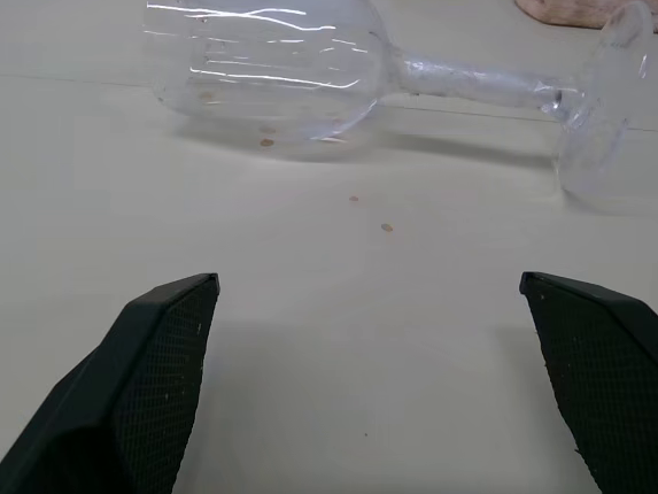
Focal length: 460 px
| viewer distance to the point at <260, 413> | 10 cm. |
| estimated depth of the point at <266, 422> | 10 cm. |
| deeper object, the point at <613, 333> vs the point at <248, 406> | The point at <248, 406>. |
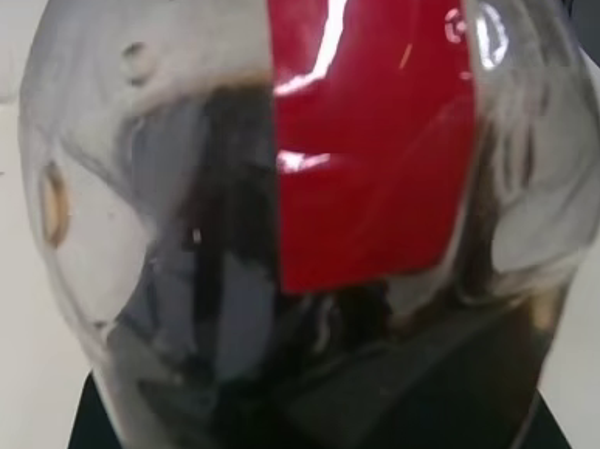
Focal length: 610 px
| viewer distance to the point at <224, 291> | 9 cm. |
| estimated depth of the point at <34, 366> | 19 cm. |
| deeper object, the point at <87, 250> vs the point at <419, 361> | The point at <87, 250>. |
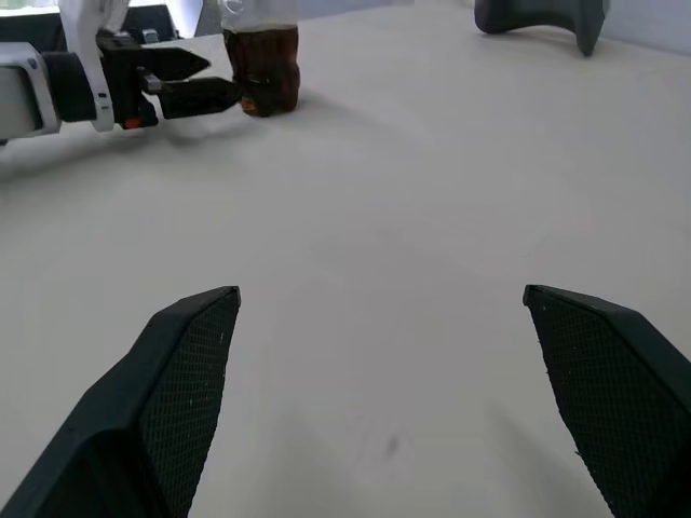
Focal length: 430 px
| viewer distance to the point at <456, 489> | 13 cm. |
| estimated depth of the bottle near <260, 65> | 36 cm. |
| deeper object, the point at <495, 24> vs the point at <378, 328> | The point at <495, 24>. |
